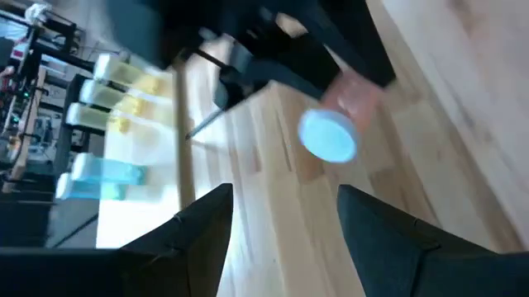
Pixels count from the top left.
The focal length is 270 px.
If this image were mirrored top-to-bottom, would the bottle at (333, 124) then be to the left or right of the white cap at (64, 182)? right
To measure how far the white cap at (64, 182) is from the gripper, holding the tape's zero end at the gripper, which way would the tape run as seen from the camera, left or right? left
